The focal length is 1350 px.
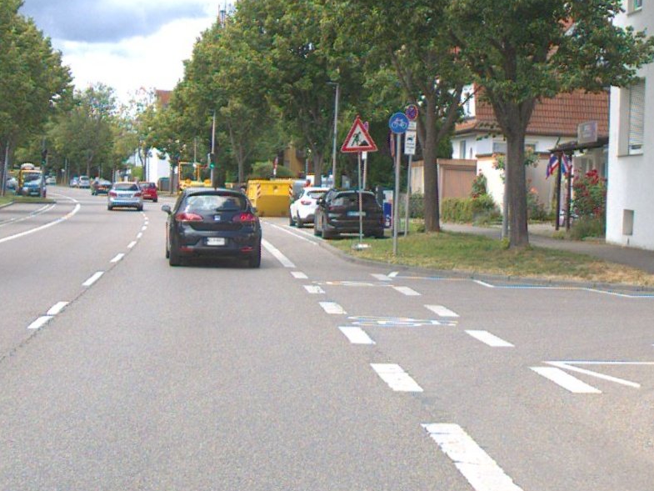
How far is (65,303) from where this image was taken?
55.9 ft

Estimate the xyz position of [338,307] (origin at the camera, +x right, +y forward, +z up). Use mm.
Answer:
(149, 17346, -749)

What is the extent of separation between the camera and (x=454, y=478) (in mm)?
7253

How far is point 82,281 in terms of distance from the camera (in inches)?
824

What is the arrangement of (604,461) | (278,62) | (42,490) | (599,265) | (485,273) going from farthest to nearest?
1. (278,62)
2. (599,265)
3. (485,273)
4. (604,461)
5. (42,490)

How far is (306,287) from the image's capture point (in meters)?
20.5

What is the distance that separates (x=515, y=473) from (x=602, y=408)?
2493 millimetres

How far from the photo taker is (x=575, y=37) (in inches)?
1010

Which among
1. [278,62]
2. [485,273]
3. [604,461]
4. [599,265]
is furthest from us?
[278,62]

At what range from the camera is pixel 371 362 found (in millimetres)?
11958

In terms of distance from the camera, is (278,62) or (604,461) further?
(278,62)

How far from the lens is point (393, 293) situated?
65.0ft

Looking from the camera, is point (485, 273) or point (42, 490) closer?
point (42, 490)

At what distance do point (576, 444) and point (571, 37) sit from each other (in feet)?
60.3

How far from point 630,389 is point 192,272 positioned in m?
13.7

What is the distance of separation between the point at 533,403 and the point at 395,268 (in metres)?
16.0

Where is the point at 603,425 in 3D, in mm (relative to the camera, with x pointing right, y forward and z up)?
(1818, 9009, -1124)

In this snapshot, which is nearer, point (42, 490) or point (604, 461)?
point (42, 490)

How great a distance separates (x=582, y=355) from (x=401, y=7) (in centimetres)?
1425

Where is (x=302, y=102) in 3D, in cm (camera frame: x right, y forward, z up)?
(-124, 6624, 671)

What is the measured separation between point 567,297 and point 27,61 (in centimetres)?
4564

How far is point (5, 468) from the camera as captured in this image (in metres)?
7.27

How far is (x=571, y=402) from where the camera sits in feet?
33.0
